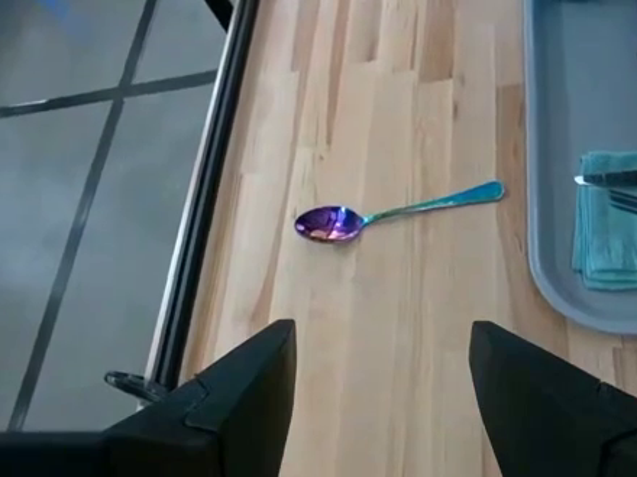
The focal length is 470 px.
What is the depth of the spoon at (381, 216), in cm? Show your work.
Actual size ≈ 19.8 cm
Opposite edges: (296, 229), (499, 199)
Apparent size = √((499 - 296)² + (229 - 199)²) = 205 px
Depth = focal length · actual size / apparent size = 470 · 19.8 / 205 = 45.4 cm
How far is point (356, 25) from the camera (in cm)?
58.1
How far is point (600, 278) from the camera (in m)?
0.375
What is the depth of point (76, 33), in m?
2.382
